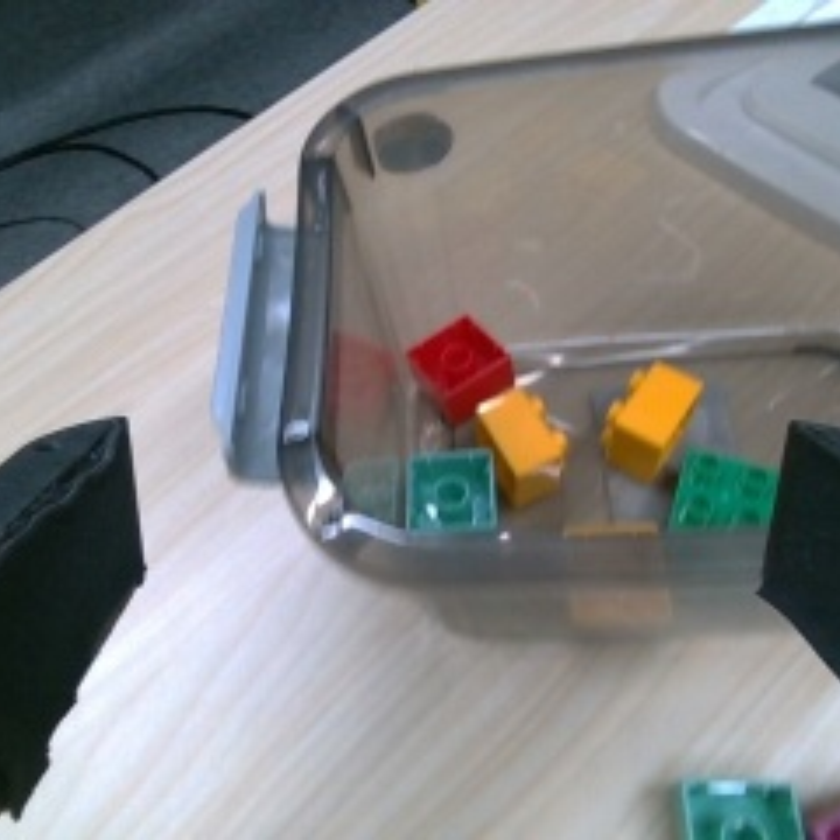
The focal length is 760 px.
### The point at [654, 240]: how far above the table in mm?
~53 mm

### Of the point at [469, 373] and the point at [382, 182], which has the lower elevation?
the point at [469, 373]

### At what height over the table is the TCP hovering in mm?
~177 mm

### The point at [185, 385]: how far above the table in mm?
~0 mm

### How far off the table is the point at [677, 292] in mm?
~22 mm

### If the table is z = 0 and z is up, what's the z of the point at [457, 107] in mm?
~122 mm

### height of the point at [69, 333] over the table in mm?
~0 mm

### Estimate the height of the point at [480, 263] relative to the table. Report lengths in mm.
~53 mm

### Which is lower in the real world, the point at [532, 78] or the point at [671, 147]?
the point at [671, 147]

